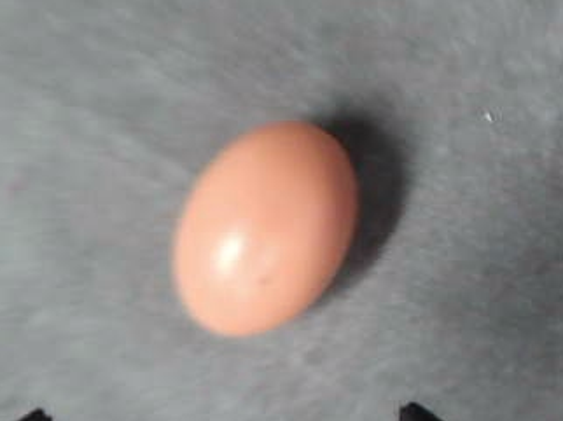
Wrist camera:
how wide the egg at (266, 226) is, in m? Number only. 0.058
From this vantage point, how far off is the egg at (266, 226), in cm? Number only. 19.0
